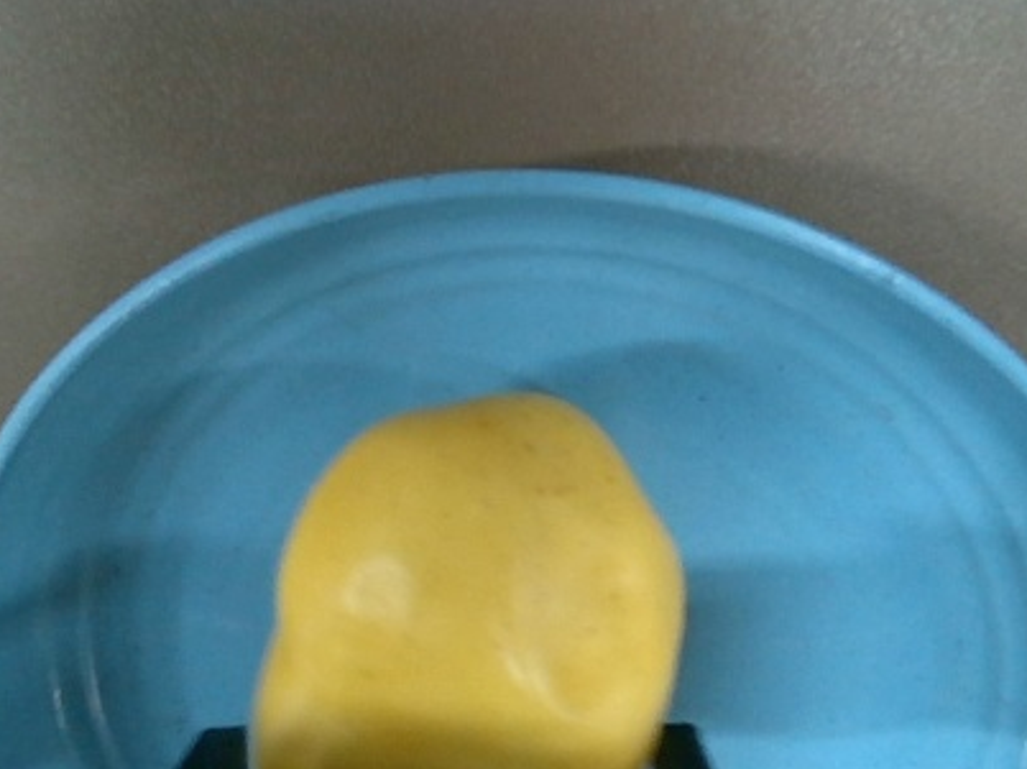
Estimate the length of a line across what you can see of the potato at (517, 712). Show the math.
Physical span ≈ 5.3 cm
Edges: (263, 665), (658, 739)
Span in the image = √((658 − 263)² + (739 − 665)²) = 402 px
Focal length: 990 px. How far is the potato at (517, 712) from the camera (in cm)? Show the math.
Distance = focal length × physical span / span in the image = 990 × 5.3 / 402 = 13.1 cm
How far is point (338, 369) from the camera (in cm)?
15.4
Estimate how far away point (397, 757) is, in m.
0.124
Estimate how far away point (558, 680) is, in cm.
11.9
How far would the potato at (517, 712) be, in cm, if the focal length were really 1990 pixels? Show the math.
Distance = focal length × physical span / span in the image = 1990 × 5.3 / 402 = 26.2 cm
